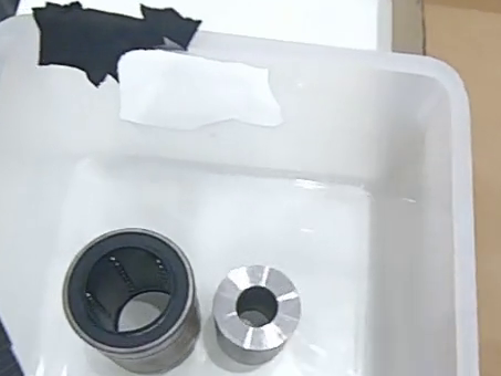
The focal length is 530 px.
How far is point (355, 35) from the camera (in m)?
0.346
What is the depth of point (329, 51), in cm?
21.9
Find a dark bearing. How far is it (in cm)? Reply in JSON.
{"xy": [121, 270], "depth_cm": 23.1}
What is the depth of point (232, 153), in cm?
29.0
